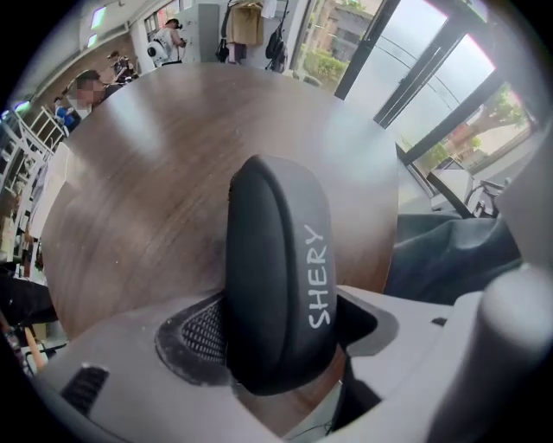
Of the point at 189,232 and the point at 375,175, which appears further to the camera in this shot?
the point at 375,175

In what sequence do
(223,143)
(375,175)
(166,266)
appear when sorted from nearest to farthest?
1. (166,266)
2. (223,143)
3. (375,175)

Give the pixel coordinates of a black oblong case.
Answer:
[274, 279]

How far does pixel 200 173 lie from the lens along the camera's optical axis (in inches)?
9.60

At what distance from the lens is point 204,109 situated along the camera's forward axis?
275 millimetres

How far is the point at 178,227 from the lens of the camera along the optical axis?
0.21 metres

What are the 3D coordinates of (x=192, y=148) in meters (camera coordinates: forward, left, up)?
(0.248, 0.204, 0.174)

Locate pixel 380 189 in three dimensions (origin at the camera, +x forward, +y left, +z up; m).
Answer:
(0.412, -0.375, 0.124)

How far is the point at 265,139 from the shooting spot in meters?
0.30

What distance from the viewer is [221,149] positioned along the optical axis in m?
0.27

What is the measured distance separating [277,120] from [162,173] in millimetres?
338

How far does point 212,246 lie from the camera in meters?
0.23

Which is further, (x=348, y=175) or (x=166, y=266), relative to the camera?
(x=348, y=175)

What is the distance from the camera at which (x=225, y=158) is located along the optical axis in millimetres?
265

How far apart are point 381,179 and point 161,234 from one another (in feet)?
2.28

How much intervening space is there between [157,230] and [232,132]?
0.929 feet

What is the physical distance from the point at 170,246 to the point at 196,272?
7.1cm

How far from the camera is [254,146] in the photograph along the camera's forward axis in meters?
0.29
